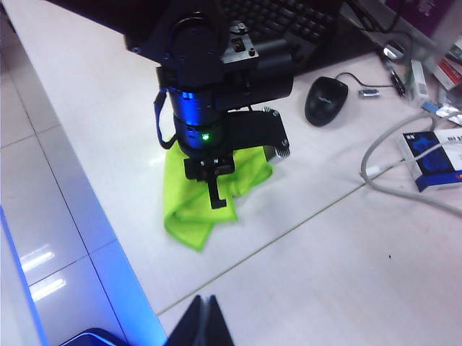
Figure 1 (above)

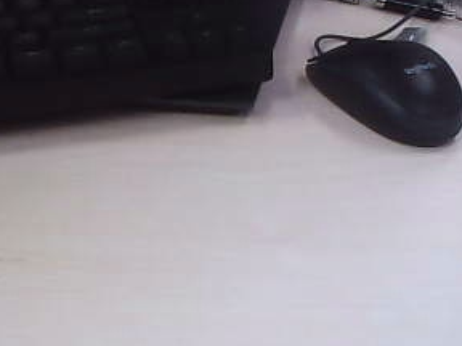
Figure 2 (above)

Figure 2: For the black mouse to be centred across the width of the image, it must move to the left.
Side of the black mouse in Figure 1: right.
